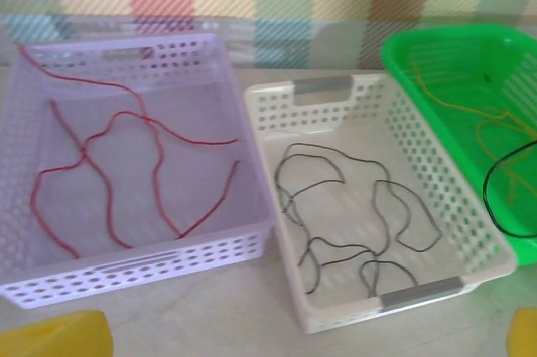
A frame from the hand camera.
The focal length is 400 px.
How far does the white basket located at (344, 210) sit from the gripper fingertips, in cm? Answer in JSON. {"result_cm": 39.0}
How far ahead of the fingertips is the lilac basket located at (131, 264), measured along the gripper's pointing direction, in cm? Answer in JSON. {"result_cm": 21.5}
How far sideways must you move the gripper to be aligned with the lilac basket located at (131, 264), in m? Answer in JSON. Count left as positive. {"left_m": 0.155}
